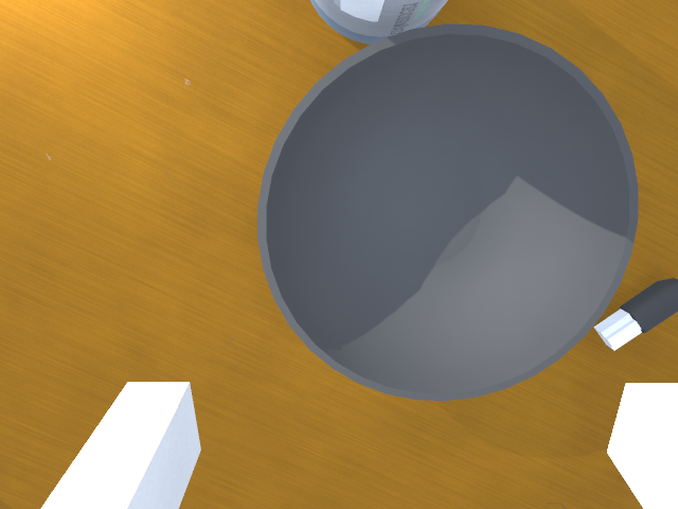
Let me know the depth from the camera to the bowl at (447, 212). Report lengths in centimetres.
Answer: approximately 20.8 cm
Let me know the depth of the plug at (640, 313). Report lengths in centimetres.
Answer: approximately 21.0 cm
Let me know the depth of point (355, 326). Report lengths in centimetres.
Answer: approximately 19.8 cm
